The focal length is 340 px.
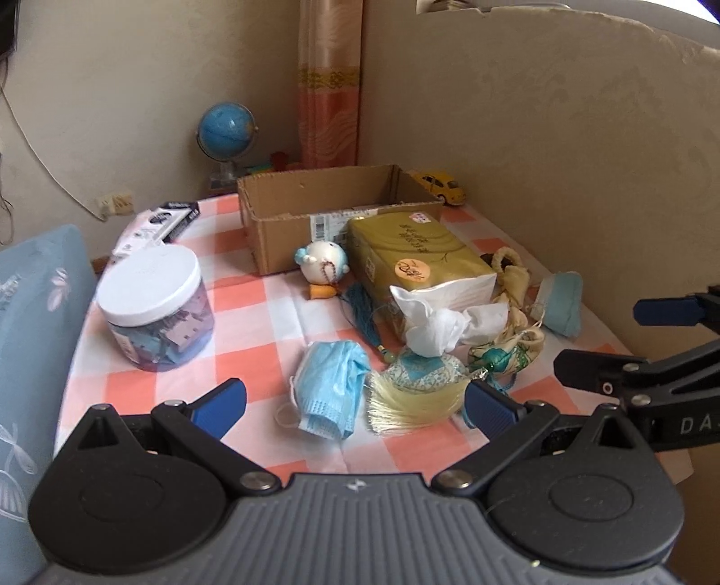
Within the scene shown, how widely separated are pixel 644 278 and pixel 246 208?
1.495ft

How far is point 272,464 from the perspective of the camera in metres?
0.202

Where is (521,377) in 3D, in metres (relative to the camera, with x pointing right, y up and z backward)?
(0.144, -0.066, -0.265)

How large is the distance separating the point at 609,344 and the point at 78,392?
1.796 ft

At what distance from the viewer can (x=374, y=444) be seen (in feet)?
0.715

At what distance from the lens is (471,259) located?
0.295 meters

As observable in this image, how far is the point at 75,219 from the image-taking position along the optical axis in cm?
102.6

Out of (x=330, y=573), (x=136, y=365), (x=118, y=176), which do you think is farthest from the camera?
(x=118, y=176)

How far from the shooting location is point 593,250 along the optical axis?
33.8 cm

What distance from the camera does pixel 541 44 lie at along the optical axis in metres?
0.302

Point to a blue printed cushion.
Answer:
(32,324)

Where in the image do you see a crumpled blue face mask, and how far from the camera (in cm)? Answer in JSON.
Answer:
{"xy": [330, 386], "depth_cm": 21.2}

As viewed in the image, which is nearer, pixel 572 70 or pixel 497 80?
pixel 572 70

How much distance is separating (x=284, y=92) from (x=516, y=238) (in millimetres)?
1092

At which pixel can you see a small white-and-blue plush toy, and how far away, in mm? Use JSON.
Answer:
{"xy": [322, 266], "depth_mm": 317}

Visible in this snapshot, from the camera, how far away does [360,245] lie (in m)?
0.329

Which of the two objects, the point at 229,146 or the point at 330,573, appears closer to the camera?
the point at 330,573

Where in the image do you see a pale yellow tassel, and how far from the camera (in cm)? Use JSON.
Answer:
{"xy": [412, 400], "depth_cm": 23.8}

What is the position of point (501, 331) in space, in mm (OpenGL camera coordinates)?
(117, -24, -256)

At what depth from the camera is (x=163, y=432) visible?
78 mm

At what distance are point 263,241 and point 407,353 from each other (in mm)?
180
